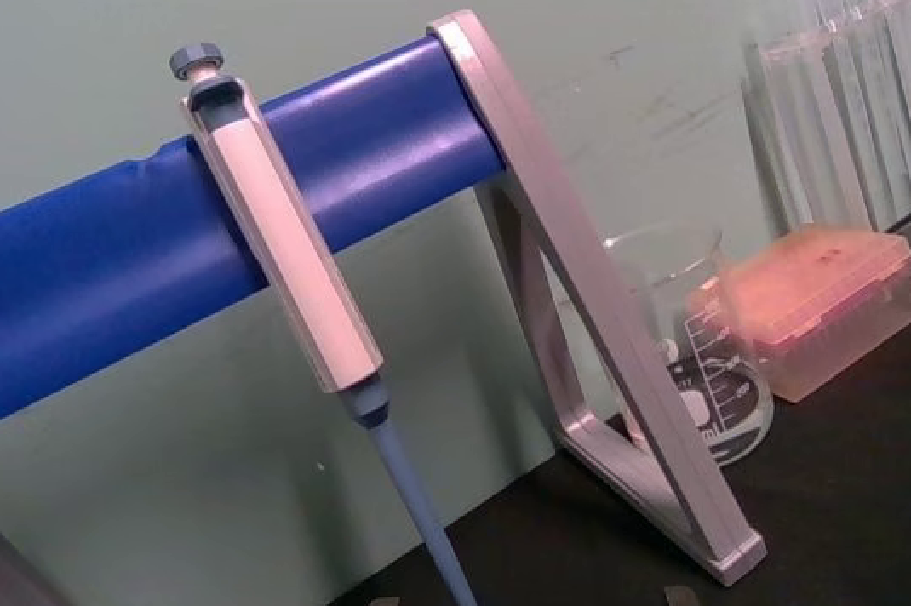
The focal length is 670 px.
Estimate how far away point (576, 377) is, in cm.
49.9
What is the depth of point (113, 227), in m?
0.25
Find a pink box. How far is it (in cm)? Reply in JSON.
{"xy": [826, 293], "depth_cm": 49.0}
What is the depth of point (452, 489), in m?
0.51
